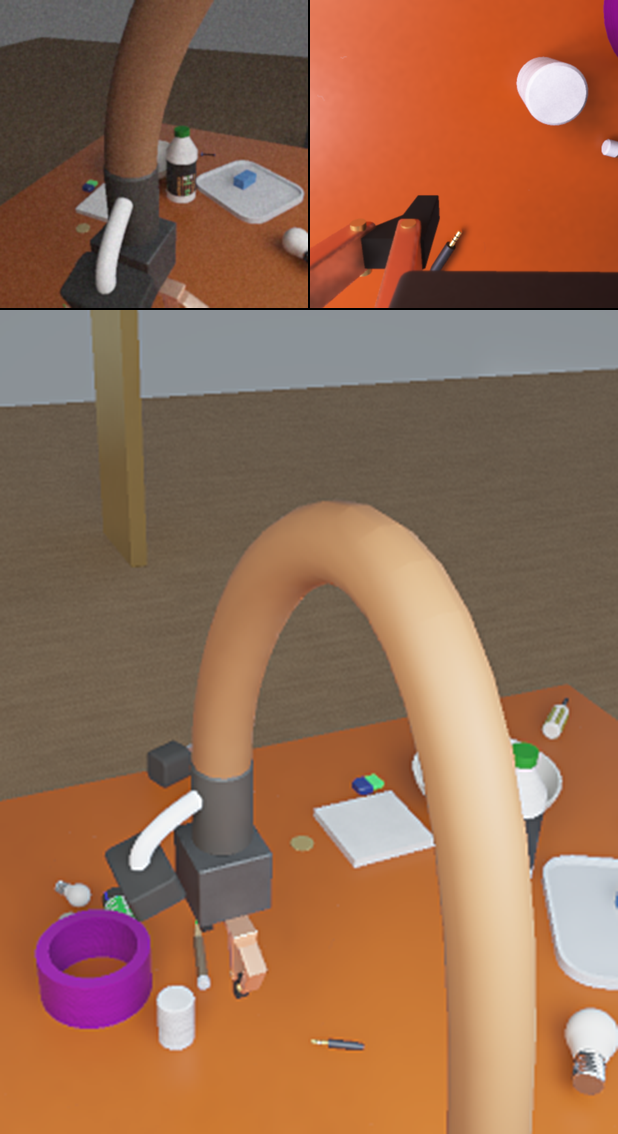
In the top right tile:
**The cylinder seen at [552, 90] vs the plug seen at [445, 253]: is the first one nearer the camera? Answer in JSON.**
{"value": true}

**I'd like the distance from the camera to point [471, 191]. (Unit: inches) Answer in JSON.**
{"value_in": 8.7}

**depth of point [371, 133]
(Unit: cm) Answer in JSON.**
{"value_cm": 21.0}

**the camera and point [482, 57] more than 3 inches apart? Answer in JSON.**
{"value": true}

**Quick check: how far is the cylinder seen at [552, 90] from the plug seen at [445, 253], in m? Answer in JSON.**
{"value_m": 0.140}

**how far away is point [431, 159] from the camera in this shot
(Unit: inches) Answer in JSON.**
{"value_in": 8.4}

